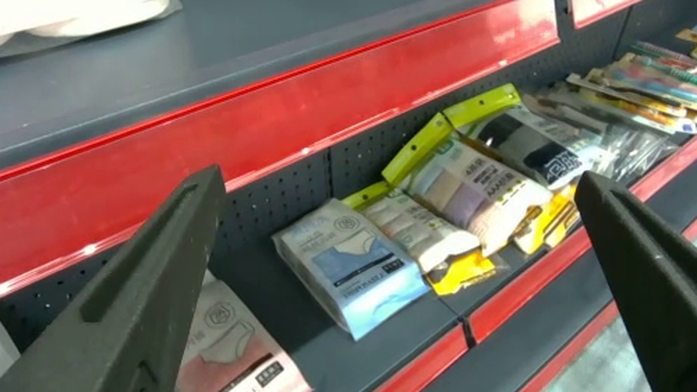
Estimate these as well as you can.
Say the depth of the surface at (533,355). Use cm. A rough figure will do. The surface at (533,355) sits about 96 centimetres away.
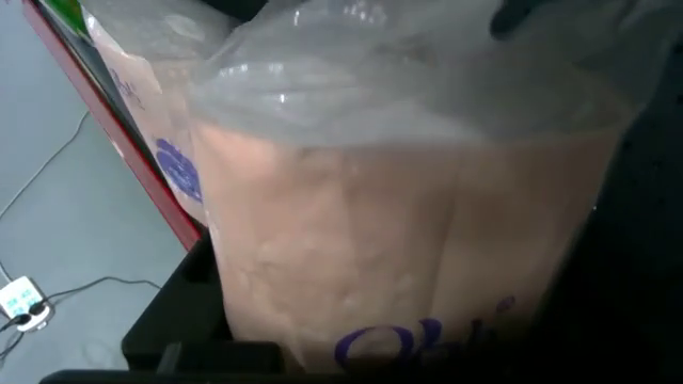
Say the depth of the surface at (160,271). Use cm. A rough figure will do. The surface at (160,271) sits about 132 centimetres away.
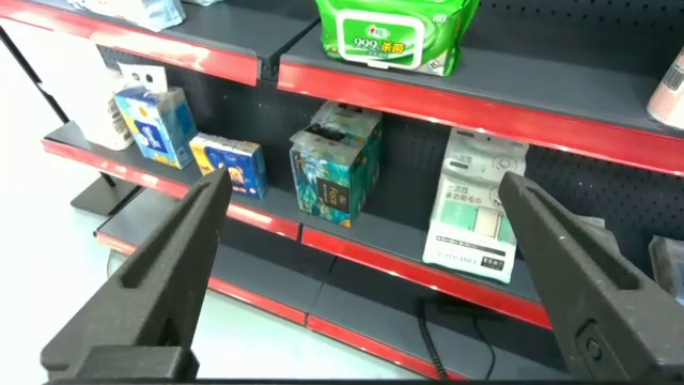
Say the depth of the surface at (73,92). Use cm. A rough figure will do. The surface at (73,92) sits about 108 centimetres away.
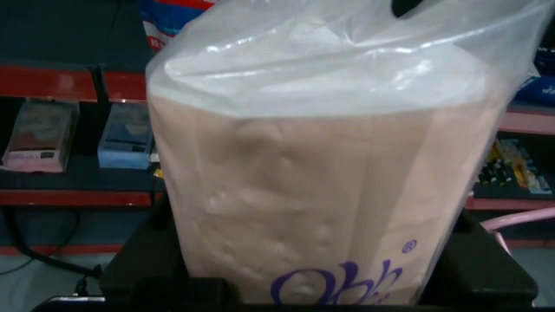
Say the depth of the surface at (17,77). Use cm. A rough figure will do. The surface at (17,77) sits about 34 centimetres away.
